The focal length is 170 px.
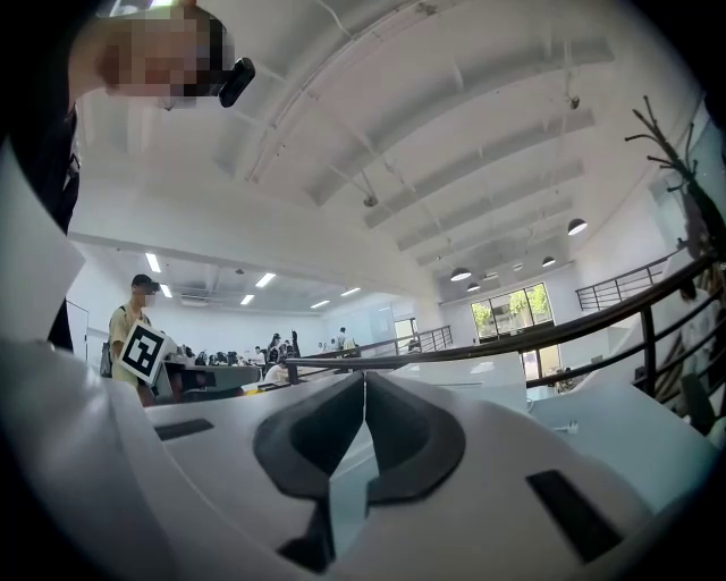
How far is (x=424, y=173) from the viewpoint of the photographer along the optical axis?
2860mm

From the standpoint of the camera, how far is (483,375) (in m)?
0.361

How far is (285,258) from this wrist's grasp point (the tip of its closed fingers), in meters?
2.511

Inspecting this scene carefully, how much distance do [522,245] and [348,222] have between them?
5714 millimetres

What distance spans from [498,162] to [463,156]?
843 millimetres

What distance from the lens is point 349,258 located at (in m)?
3.390

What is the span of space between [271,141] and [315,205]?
1456mm

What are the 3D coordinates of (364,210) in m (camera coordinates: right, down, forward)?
(-0.024, -1.760, 3.702)

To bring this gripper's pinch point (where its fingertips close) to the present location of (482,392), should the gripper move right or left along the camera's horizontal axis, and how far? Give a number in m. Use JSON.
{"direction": "right", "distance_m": 0.260}

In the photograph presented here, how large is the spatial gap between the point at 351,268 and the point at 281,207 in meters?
1.667

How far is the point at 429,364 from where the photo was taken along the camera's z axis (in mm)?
635

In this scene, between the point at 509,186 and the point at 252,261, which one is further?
the point at 509,186

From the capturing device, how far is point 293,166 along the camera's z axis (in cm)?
221.1

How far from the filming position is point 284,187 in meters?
2.487

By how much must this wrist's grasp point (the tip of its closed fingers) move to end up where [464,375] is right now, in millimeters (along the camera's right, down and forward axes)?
(281, 191, 299)

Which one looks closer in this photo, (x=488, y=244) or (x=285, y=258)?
(x=285, y=258)

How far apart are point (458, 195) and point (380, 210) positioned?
188.8 cm

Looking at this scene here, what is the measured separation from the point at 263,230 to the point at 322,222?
1199mm

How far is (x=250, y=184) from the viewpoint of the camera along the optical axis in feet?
6.608

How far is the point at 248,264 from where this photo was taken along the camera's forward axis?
189.5 cm

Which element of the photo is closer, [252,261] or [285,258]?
[252,261]

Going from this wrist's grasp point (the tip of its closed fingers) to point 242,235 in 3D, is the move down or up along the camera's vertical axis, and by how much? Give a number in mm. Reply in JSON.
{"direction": "up", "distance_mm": 714}

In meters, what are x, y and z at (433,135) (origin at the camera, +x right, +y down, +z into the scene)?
(1.085, -2.423, 2.079)

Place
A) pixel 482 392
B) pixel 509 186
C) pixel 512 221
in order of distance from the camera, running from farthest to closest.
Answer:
1. pixel 512 221
2. pixel 509 186
3. pixel 482 392

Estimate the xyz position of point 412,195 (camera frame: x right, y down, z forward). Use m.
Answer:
(0.994, -1.961, 3.326)

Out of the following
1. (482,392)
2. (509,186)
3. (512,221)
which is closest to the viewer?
(482,392)

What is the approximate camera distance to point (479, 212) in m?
3.720
